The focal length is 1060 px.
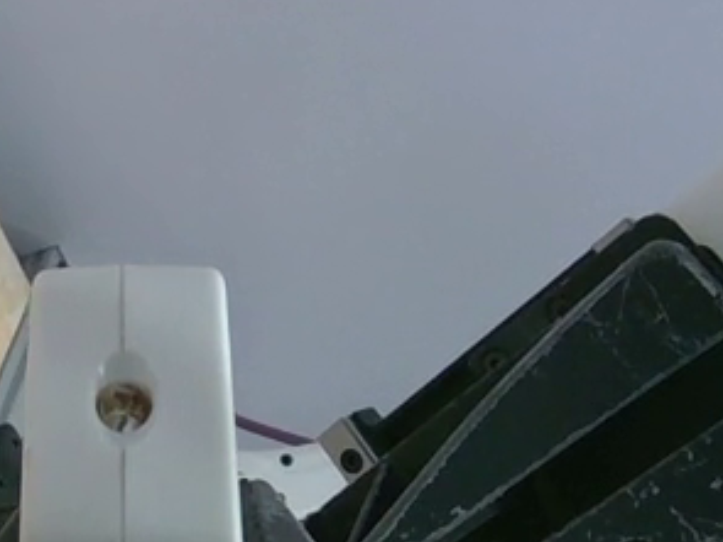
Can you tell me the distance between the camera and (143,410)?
0.320 feet

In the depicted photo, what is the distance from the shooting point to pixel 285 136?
2.592 ft

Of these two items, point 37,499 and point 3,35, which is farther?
point 3,35

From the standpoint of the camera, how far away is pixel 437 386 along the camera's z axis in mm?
247

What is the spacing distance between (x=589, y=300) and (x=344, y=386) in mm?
708

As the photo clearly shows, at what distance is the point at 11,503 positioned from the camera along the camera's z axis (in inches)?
23.86

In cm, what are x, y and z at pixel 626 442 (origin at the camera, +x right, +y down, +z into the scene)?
(4.8, 3.2, 20.6)

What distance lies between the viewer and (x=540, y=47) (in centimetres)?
76.6

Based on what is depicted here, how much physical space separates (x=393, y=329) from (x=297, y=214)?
0.13 m

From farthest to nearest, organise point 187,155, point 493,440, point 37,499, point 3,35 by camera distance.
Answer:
point 187,155
point 3,35
point 493,440
point 37,499

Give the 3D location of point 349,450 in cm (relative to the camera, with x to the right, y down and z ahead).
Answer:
(-0.4, 4.3, 25.8)

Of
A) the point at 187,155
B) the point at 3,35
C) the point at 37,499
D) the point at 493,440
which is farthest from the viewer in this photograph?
the point at 187,155

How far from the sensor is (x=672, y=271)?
8.25 inches

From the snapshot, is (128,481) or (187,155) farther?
(187,155)

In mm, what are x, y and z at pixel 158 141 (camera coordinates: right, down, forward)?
(-153, -97, 788)

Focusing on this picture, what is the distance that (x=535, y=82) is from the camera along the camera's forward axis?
0.78 meters

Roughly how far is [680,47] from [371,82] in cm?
20.3

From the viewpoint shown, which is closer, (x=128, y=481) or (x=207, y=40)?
(x=128, y=481)

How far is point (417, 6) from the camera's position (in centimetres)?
74.7

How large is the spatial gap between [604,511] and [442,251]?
0.65 m

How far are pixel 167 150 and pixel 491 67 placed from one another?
236 millimetres

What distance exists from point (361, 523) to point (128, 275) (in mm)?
129

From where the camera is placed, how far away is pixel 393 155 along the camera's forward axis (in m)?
0.80
